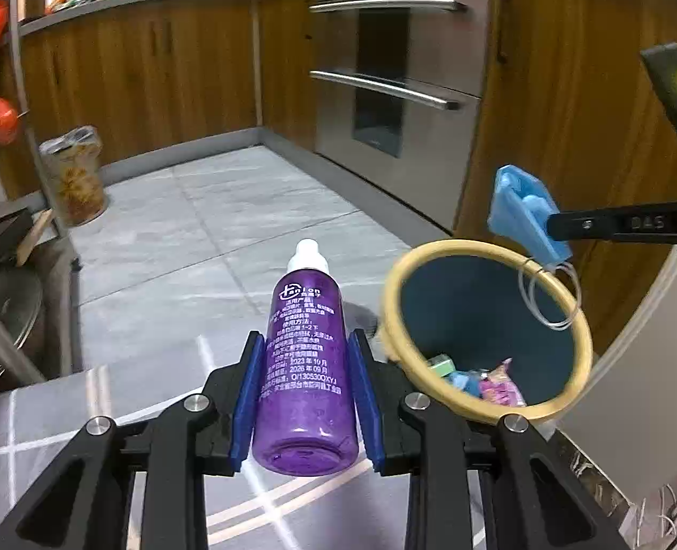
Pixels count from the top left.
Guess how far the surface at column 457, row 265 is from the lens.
42.7 cm
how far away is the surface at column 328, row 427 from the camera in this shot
7.8 cm
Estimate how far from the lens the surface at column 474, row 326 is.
48.0 cm
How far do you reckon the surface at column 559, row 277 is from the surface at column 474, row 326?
22.3 cm
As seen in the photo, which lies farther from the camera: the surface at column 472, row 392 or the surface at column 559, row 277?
The surface at column 559, row 277
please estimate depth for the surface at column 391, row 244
88.2 cm
